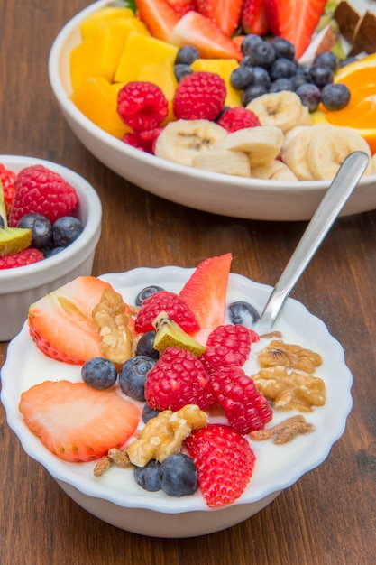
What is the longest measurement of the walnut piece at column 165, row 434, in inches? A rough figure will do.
About 1 inch.
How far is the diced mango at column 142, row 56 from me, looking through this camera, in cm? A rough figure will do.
About 55 centimeters.
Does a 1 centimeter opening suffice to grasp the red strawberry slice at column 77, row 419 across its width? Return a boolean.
False
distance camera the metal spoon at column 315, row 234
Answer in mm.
About 438 millimeters.
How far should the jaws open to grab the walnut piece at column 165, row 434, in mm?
About 13 millimeters.
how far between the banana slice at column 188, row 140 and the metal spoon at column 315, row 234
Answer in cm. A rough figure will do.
About 9 centimeters.
